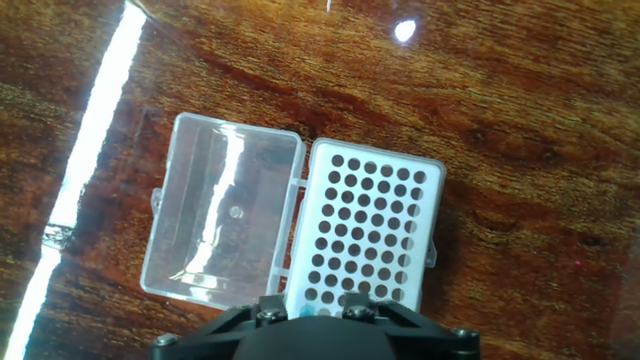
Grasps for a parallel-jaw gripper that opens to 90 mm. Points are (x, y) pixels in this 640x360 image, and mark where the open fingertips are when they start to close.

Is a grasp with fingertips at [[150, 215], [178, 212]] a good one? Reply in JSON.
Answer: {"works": true}

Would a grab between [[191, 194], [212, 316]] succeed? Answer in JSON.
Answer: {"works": false, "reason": "misses"}

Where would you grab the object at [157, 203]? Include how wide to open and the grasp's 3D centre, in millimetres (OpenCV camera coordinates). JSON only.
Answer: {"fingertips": [[136, 241], [183, 236]], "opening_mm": 34, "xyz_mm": [-118, 46, 328]}

